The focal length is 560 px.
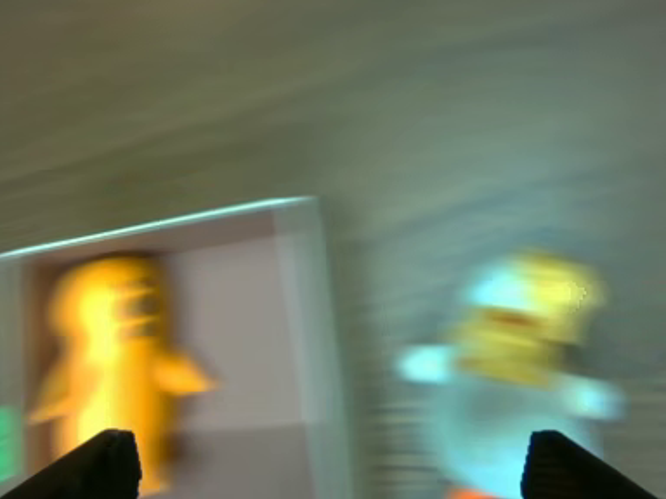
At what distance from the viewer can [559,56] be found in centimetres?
33.9

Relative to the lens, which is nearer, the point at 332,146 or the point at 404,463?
the point at 404,463

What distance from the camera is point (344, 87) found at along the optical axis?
0.374 metres

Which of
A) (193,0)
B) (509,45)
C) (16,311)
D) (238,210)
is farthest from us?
(193,0)

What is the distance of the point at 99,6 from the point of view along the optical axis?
0.436 meters

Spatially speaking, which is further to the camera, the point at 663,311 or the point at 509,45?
the point at 509,45

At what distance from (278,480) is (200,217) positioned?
0.180 meters

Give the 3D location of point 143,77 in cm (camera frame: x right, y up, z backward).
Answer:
(-14.2, 12.9, -41.8)

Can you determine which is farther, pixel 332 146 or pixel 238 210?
pixel 332 146

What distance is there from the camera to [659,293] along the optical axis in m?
0.311

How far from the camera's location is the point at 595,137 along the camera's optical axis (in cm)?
32.9

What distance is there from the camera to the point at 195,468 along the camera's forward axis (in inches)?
14.71

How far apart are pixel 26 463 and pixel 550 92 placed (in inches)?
14.58

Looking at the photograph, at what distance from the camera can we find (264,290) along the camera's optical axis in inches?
14.59

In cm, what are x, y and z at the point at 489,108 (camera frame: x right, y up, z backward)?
(9.6, 8.6, -34.7)

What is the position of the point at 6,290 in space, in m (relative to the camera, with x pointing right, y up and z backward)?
(-0.190, -0.024, -0.320)

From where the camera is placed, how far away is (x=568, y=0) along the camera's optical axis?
0.342 metres

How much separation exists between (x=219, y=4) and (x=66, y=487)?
39.8 cm

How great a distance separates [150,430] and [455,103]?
0.901 feet

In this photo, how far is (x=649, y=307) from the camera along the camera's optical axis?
312mm

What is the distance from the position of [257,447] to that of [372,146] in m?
0.209

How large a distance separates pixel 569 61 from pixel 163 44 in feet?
0.921

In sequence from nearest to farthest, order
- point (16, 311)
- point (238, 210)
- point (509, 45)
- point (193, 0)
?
point (238, 210), point (16, 311), point (509, 45), point (193, 0)
